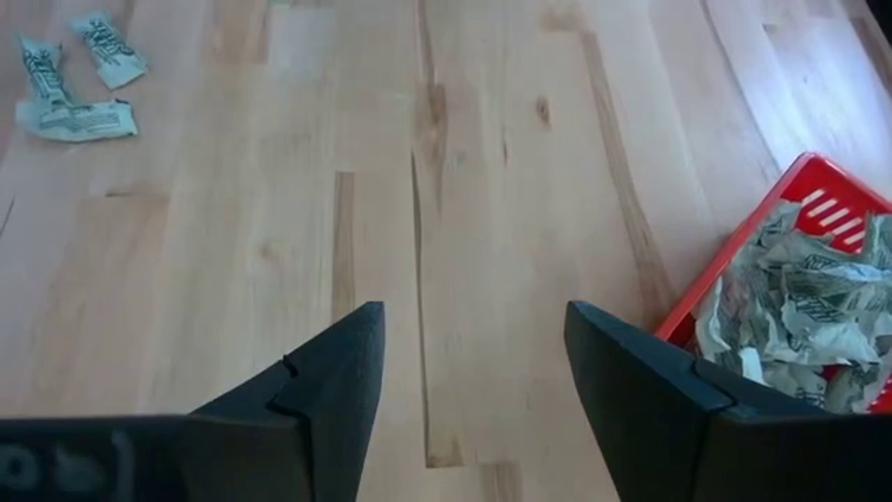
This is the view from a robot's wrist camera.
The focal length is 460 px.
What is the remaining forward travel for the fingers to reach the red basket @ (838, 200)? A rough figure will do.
The red basket @ (838, 200) is 12 cm ahead.
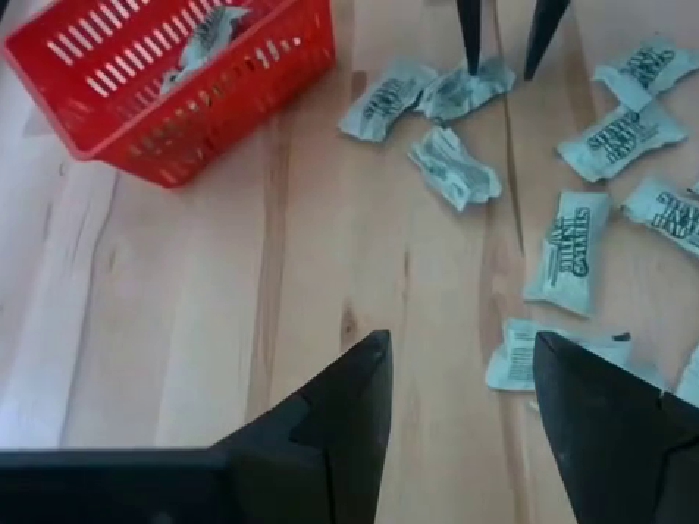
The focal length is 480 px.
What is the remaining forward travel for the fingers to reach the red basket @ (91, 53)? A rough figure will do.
The red basket @ (91, 53) is 20 cm ahead.
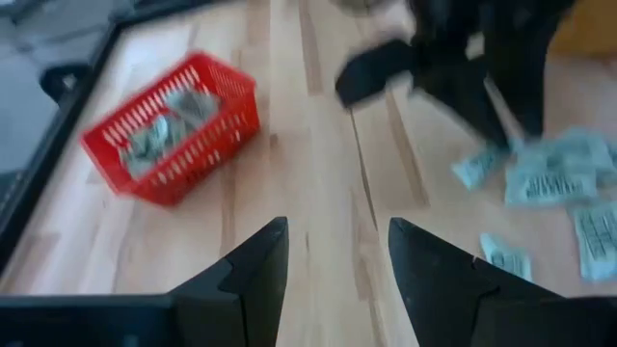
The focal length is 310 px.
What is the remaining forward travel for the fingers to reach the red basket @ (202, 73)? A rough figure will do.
The red basket @ (202, 73) is 27 cm ahead.
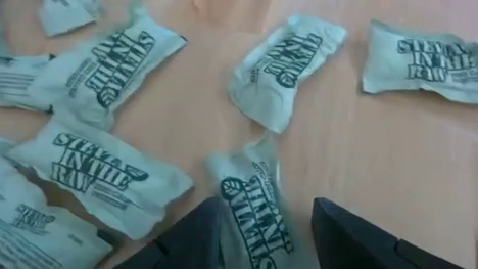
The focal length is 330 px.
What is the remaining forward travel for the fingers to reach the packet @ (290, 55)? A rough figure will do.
The packet @ (290, 55) is 4 cm ahead.
